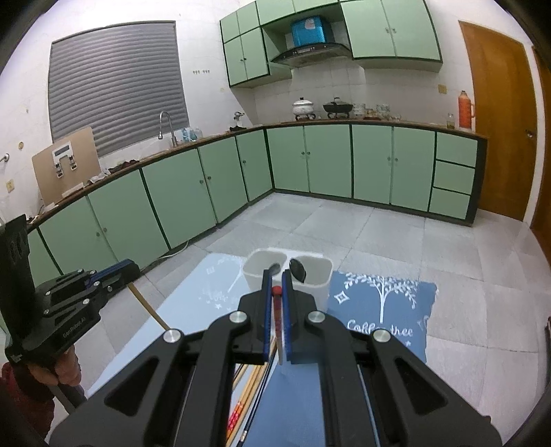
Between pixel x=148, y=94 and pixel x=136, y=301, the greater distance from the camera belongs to pixel x=148, y=94.
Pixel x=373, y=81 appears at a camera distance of 1.6 m.
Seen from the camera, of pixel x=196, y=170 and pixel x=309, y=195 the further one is pixel x=309, y=195.
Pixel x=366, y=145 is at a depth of 1.6 m.
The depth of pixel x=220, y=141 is 1.7 m.
